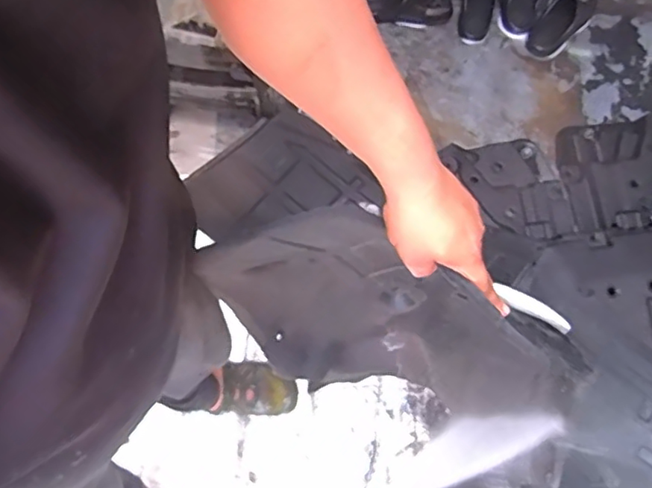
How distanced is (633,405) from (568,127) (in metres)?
0.724

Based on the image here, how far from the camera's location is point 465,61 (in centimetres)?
161.0

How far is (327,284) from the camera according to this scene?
835 mm

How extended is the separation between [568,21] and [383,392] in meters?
1.111

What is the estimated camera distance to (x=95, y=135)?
0.792 feet

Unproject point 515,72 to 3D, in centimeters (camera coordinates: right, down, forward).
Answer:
(52.2, -47.2, 162.6)

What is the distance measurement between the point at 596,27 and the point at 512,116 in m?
0.365

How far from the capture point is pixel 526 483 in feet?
3.511

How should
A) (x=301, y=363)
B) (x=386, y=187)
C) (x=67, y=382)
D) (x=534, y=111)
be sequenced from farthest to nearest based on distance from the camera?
(x=534, y=111)
(x=301, y=363)
(x=386, y=187)
(x=67, y=382)

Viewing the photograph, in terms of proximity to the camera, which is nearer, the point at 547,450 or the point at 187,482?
the point at 547,450

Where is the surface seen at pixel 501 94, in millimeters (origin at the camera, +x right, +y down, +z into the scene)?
(469, -401, 1579)

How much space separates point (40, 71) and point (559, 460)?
3.483ft

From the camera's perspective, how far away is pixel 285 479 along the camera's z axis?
126.4cm

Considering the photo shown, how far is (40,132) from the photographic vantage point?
198mm

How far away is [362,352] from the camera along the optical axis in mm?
1000

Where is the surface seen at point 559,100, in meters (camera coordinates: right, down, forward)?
(0.634, -0.388, 1.603)

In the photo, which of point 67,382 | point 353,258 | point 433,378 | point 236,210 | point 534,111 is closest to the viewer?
point 67,382

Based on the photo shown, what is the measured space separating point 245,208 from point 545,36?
952 mm

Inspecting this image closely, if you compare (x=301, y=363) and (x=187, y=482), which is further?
(x=187, y=482)

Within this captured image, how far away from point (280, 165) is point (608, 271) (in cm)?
79.1

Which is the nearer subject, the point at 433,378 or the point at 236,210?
the point at 433,378

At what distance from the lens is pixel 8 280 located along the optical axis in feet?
0.692

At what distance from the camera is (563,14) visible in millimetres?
1617
